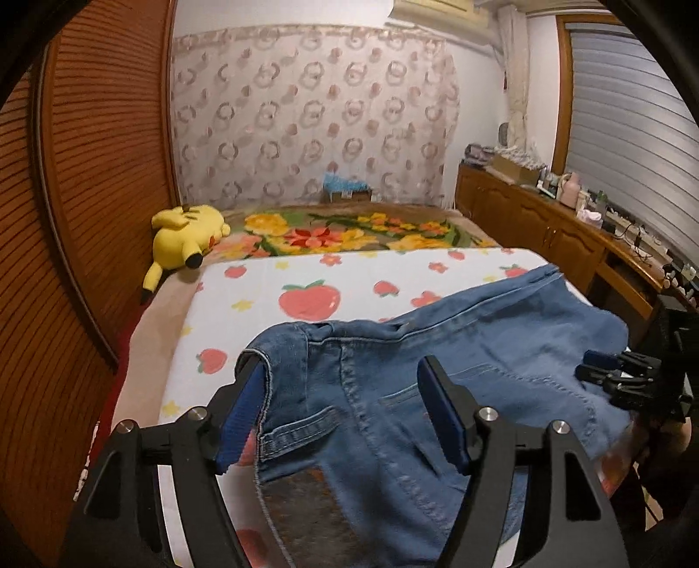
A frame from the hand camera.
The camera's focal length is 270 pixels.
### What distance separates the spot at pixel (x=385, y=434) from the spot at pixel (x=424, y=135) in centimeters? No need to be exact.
Approximately 246 centimetres.

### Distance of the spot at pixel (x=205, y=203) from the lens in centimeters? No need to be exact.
Approximately 201 centimetres.

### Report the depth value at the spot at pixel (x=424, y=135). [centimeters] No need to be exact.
Approximately 200 centimetres.

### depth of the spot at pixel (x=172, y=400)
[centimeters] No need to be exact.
Approximately 21 centimetres.

